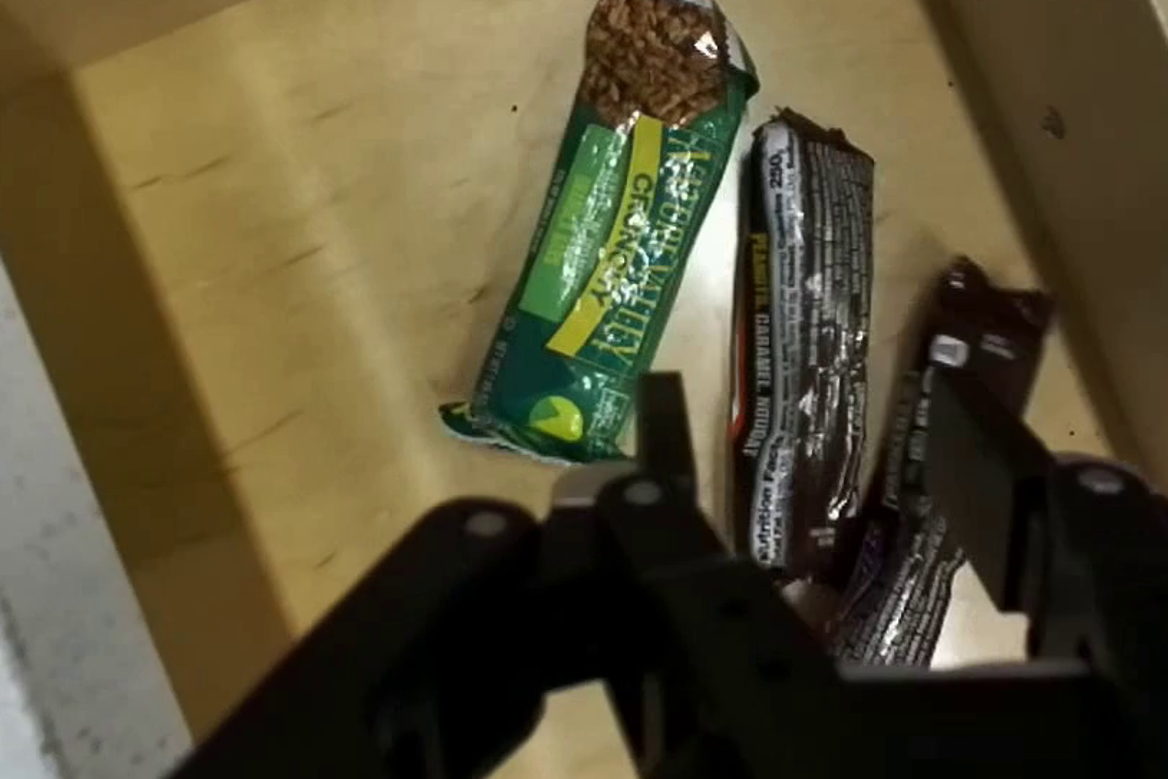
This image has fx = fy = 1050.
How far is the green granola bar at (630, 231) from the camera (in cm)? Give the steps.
Physical size ≈ 4.1 cm
Edge pixels: (545, 199), (691, 255)
Apparent size = √((691 − 545)² + (255 − 199)²) = 156 px
Depth = focal length × physical size / apparent size = 1050 × 4.1 / 156 = 27.6 cm
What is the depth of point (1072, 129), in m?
0.257
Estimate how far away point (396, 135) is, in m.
0.298
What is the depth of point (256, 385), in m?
0.297
